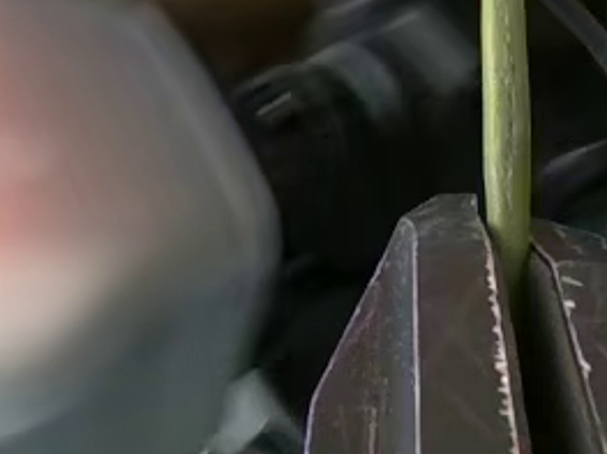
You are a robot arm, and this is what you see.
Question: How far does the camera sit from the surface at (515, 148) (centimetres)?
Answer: About 8.2cm

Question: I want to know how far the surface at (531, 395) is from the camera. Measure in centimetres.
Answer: About 6.8cm

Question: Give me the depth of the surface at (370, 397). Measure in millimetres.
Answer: About 67mm

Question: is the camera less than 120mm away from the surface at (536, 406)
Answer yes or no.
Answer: Yes

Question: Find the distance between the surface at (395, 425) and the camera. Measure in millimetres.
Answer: About 62mm

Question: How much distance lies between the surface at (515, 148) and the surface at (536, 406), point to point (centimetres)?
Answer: About 2.6cm

